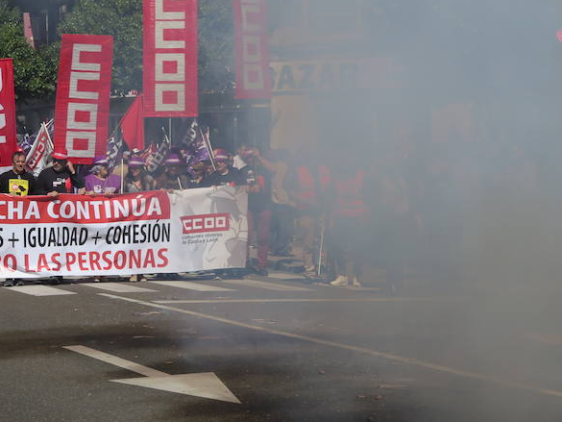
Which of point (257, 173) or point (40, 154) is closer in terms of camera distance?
point (257, 173)

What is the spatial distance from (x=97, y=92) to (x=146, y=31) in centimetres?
633

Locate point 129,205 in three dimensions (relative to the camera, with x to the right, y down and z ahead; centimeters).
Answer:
(-196, -7, 1642)

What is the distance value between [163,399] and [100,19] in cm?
906

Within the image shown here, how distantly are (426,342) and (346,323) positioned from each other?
1571 millimetres

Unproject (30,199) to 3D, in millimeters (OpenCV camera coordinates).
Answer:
(-3152, -143, 15963)

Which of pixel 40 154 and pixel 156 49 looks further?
pixel 40 154

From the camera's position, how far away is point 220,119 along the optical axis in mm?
15361

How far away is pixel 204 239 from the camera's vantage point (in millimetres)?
16794

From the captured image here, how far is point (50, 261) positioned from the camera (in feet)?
52.5

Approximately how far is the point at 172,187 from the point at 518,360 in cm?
985

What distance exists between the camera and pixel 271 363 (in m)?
9.37

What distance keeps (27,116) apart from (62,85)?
773 inches

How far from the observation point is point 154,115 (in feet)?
43.7

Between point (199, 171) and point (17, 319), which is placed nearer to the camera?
point (17, 319)

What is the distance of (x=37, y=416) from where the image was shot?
7765mm

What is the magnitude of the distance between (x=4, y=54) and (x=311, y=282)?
22.8 metres

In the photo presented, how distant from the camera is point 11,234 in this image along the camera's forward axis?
15907mm

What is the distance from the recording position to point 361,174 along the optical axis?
8632mm

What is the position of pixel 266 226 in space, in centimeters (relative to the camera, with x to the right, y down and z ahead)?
(-19, 20, 1679)

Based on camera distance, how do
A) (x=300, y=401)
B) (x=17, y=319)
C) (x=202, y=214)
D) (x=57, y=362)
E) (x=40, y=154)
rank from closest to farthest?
(x=300, y=401) < (x=57, y=362) < (x=17, y=319) < (x=202, y=214) < (x=40, y=154)

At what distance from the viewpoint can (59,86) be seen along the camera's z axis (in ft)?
59.4

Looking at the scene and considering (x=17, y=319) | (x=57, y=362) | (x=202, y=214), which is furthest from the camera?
(x=202, y=214)
